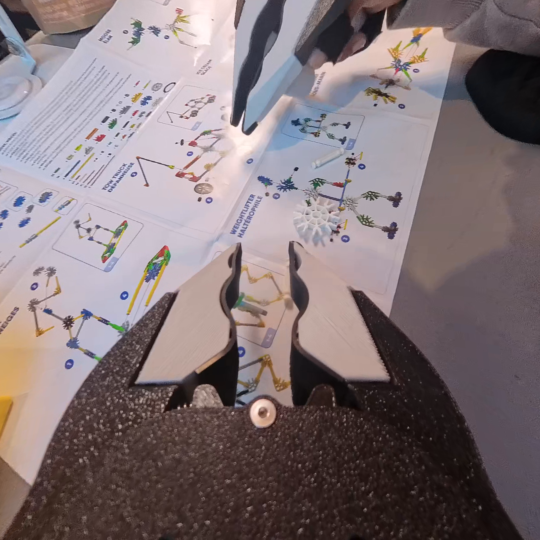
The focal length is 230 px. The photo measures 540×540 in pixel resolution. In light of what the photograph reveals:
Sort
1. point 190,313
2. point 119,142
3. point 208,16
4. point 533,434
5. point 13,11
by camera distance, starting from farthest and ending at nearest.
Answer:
point 13,11 → point 208,16 → point 119,142 → point 533,434 → point 190,313

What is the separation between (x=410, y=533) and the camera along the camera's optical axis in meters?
0.04

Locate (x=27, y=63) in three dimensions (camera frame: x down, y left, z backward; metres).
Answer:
(-0.284, 0.333, -0.312)

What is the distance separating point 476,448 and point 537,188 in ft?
0.79

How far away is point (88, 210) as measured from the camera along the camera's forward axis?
0.704 feet

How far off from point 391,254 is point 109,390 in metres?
0.18

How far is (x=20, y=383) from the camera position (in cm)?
16.2

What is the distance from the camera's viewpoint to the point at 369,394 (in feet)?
0.20

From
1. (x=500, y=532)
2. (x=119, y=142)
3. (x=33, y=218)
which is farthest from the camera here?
(x=119, y=142)

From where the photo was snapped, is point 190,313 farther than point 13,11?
No

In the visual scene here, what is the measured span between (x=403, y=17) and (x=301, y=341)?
30.1 cm

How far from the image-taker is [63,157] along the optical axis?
243 mm

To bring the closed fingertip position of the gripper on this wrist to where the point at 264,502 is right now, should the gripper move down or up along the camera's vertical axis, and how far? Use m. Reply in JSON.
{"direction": "down", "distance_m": 0.055}

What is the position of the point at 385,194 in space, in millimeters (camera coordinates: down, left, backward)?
(-65, -99, -195)

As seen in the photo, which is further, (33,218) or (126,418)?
(33,218)

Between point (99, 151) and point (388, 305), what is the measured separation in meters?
0.32

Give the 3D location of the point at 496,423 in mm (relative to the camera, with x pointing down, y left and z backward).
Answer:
(89, -131, -131)

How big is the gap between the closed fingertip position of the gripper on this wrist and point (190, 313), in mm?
80

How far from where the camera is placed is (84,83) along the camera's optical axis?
0.910 feet

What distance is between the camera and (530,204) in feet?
0.59

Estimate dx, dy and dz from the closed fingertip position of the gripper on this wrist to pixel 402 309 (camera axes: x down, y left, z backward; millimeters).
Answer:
(42, -93, -7)

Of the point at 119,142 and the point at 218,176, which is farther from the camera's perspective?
the point at 119,142

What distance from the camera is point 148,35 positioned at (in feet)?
0.98

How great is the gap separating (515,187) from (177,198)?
11.38 inches

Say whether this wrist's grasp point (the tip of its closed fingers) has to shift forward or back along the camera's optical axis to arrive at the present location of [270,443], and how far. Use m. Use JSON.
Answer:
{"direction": "back", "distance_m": 0.105}

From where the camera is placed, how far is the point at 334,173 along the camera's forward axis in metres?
0.21

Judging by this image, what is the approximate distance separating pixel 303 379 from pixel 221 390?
9.3cm
